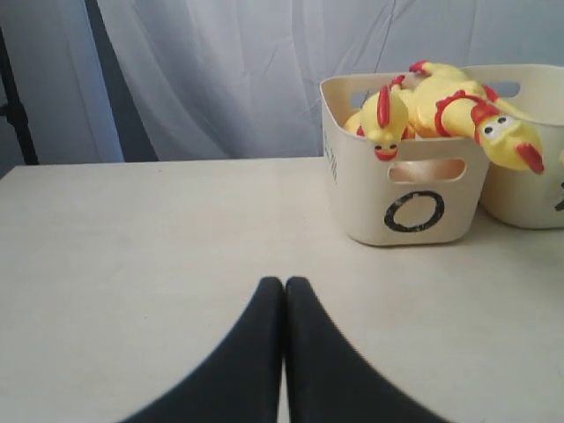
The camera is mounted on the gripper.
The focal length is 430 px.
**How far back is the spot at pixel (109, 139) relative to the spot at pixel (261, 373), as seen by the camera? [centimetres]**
Around 94.9 cm.

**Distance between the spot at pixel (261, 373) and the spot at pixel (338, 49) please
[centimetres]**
Around 78.3 cm.

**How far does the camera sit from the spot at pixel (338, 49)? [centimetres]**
Around 79.2 cm.

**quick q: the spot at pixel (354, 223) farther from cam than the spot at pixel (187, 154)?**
No.

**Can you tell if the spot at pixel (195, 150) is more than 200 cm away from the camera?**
No.

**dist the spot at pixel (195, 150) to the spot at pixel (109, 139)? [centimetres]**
Around 19.8 cm.

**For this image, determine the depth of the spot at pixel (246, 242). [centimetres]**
Around 53.2 cm.

